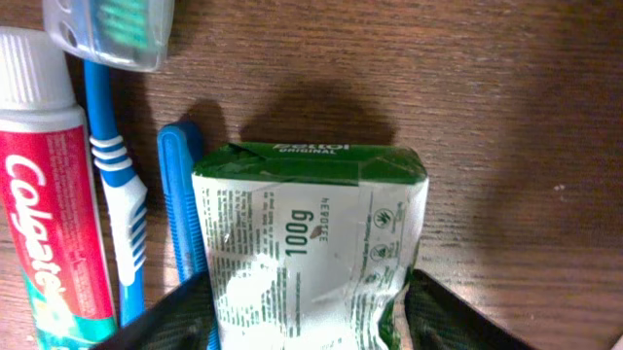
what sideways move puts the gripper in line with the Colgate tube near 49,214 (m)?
0.074 left
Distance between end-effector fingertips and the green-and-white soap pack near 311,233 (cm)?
3.1
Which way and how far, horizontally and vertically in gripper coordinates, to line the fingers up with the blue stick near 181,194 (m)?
0.038 left, then 0.026 up
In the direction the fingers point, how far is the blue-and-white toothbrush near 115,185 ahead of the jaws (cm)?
1.2
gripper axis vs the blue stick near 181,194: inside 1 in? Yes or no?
no
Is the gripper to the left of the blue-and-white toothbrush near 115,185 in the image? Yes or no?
no
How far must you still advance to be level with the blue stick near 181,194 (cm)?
1.0
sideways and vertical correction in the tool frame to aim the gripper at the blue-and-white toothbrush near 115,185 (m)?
0.058 left, then 0.028 up
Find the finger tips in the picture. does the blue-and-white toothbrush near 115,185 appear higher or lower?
higher
